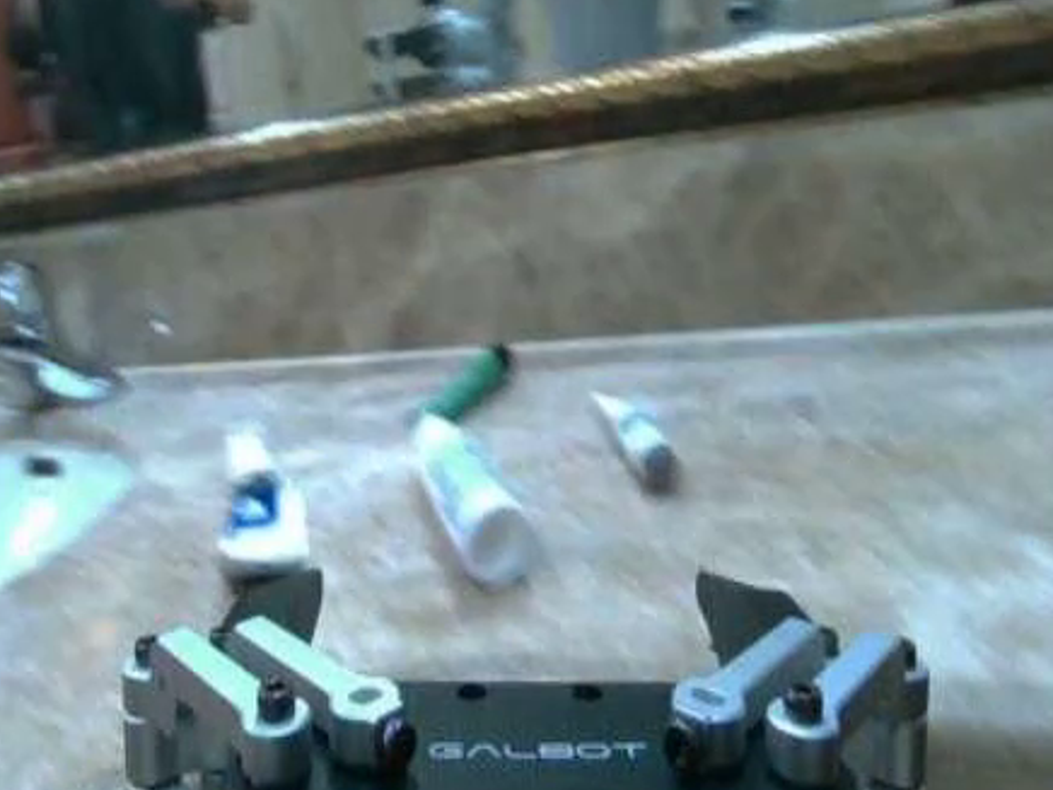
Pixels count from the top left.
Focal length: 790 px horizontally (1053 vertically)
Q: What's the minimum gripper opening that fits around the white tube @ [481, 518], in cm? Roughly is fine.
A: 4
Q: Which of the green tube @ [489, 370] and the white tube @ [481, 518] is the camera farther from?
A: green tube
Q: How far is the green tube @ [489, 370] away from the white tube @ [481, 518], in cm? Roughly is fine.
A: 24
